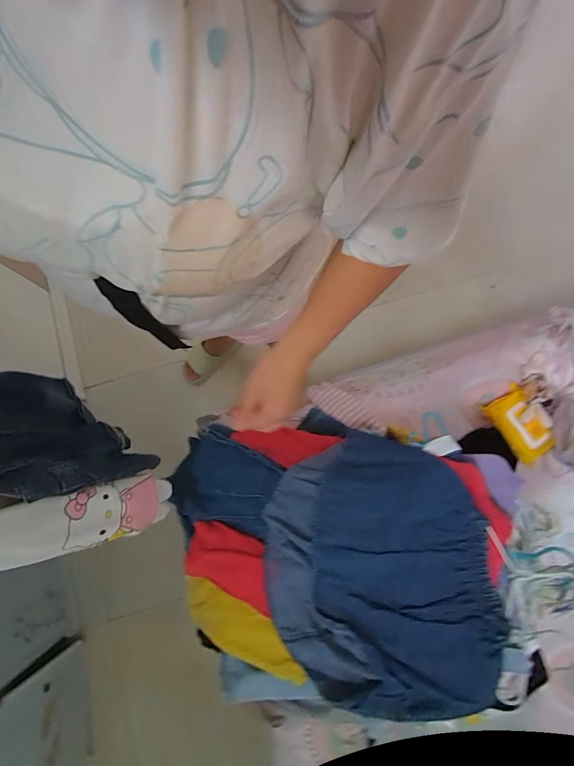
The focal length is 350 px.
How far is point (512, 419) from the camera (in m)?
0.78
